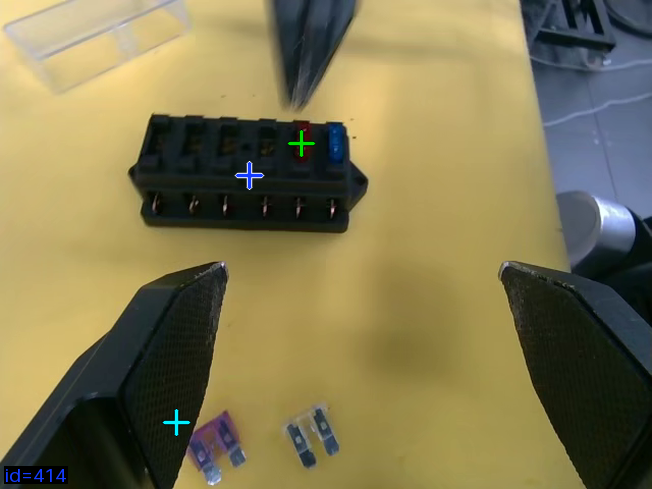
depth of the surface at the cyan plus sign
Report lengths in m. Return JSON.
{"answer_m": 0.069}

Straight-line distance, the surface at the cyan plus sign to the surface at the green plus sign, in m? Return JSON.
{"answer_m": 0.125}

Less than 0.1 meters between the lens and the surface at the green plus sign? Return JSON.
{"answer": false}

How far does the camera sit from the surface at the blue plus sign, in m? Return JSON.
{"answer_m": 0.165}

